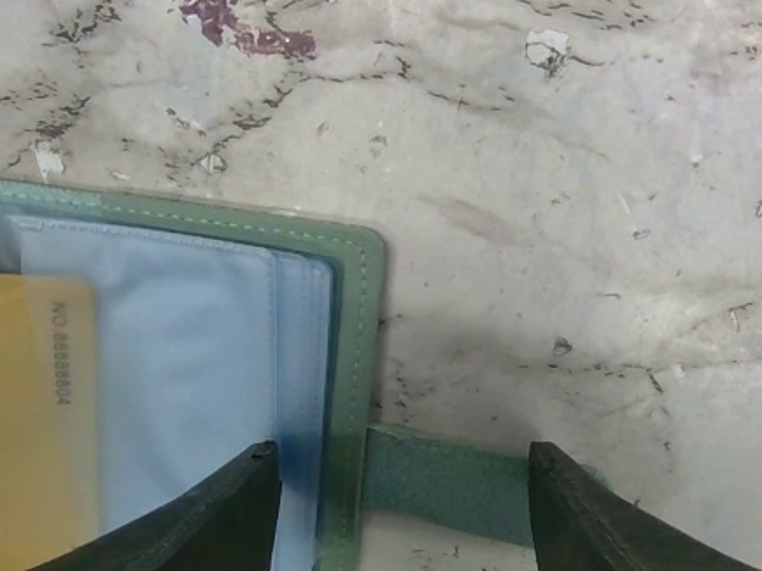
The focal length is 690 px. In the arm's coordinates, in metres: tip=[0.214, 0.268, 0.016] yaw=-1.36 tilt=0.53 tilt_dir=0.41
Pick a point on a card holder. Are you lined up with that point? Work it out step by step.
Card holder: pixel (237, 317)
Going straight down, the gripper lands at: (411, 448)
Error right in the image: about -0.035 m
Error up in the image: about 0.031 m
Image right, in the arm's axes = (cos(yaw), sin(yaw)) = (cos(-1.36), sin(-1.36)) = (0.209, -0.978)
Image up, in the arm's axes = (-sin(yaw), cos(yaw)) = (0.978, 0.209)
Move = error right * image right + error up * image up = -0.035 * (0.209, -0.978) + 0.031 * (0.978, 0.209) = (0.023, 0.041) m
Target = tip + move = (0.214, 0.268) + (0.023, 0.041) = (0.237, 0.309) m
Length of the move = sqrt(0.023^2 + 0.041^2) = 0.047 m
Lined up (within 0.02 m)? 0.047 >= 0.02, so no
